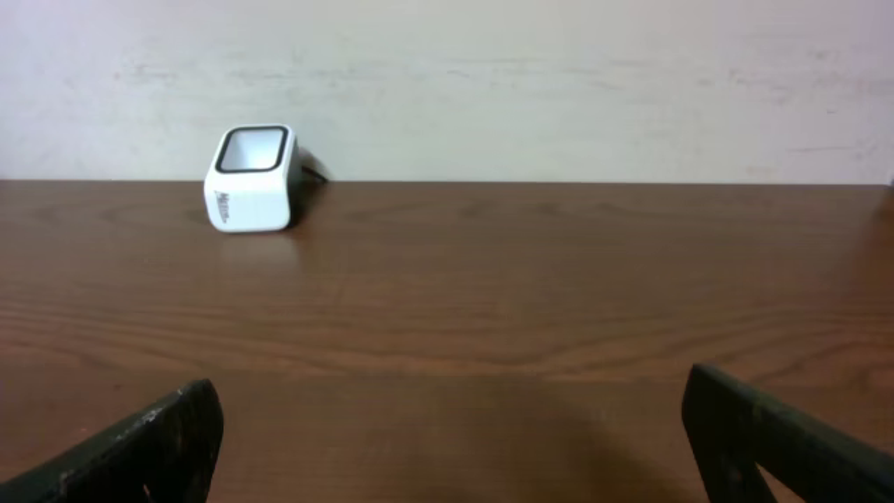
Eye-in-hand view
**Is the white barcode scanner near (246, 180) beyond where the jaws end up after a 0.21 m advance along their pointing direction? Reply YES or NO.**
YES

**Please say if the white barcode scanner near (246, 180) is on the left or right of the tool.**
left

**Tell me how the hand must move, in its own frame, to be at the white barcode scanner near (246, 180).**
0.204 m left, 0.057 m down, 0.378 m forward

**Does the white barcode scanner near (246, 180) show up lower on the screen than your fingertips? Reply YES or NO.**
NO

